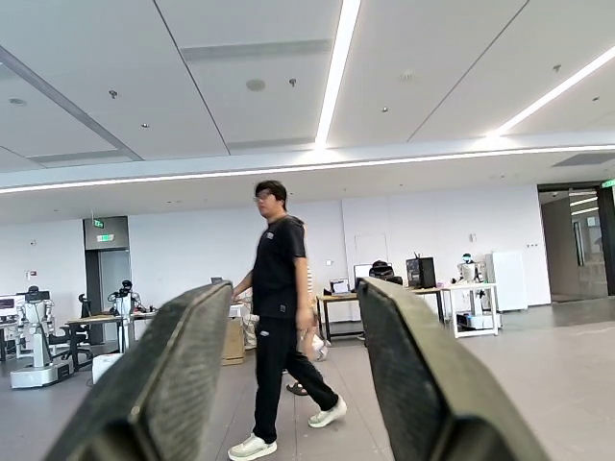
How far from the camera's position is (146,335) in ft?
0.23

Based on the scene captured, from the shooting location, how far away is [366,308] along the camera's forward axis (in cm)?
9.0

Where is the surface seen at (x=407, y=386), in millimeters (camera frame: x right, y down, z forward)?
(23, 29, 63)

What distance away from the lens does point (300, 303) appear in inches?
49.81

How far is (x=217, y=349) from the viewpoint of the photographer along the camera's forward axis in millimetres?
87

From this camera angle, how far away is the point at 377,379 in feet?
0.27

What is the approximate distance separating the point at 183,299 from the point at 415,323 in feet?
0.20

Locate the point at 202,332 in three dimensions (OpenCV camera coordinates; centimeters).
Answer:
(-2.7, 2.1, 7.7)

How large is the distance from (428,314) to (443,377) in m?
0.02

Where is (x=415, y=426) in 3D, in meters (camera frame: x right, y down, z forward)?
(0.023, 0.036, 0.061)

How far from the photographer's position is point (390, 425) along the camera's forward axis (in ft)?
0.24

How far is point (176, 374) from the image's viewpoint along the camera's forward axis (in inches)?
2.42

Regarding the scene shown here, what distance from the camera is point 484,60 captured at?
2.10m

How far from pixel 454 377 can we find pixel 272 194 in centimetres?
148.9

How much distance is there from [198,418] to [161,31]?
2.20 m

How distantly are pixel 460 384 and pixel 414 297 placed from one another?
0.03 m

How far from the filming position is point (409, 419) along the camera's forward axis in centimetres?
6.3
